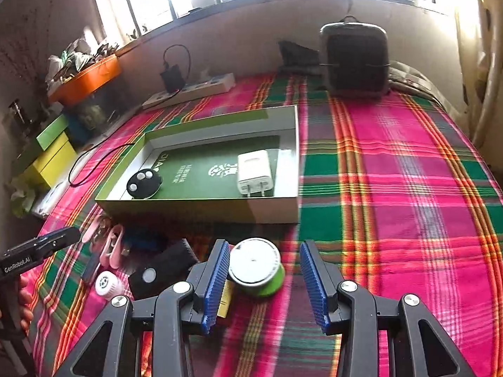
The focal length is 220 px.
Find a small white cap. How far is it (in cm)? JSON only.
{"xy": [109, 286], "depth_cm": 14.4}
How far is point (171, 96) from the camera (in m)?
0.46
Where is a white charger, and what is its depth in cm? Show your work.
Position in the image: (253, 172)
Opposite edges: (238, 177), (270, 171)
Span in pixels = √((270 − 238)² + (177 − 171)²) = 33 px
Actual span ≈ 3.1 cm
Distance from the camera = focal length × actual span / span in pixels = 220 × 3.1 / 33 = 20.7 cm
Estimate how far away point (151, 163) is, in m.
0.29
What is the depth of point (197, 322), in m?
0.07
